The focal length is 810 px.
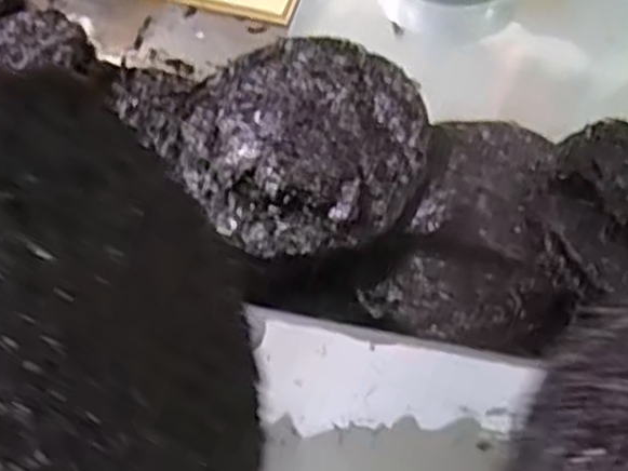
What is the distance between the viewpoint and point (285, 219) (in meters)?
0.583

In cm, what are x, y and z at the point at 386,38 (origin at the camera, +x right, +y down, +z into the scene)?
(8.3, -22.7, 92.6)

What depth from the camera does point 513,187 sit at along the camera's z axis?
24.53 inches

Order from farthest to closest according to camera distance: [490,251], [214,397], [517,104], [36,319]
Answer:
[517,104], [490,251], [214,397], [36,319]

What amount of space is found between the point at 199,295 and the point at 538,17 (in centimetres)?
83.2

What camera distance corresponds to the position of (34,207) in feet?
0.906

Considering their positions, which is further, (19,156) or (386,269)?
(386,269)

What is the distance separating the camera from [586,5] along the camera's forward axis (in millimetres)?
1078

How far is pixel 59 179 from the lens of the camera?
29.1 centimetres

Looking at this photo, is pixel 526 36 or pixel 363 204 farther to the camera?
pixel 526 36

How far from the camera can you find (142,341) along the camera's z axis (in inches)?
12.08

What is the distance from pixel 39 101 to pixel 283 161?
31.5cm

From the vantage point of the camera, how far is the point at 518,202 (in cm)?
61.0

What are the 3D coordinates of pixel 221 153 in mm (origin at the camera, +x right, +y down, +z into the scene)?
(-71, -63, 616)

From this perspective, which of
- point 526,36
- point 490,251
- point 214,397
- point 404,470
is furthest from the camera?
point 526,36

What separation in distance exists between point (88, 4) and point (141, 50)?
4.29 inches

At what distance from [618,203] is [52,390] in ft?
1.459

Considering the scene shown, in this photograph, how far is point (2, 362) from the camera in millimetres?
246

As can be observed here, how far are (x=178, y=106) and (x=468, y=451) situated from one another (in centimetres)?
36.7

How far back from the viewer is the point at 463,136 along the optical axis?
26.17 inches

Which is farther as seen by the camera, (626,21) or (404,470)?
(626,21)

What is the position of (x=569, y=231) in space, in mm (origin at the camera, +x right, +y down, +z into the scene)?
(177, -3, 562)

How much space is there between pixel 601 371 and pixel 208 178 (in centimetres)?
35.2
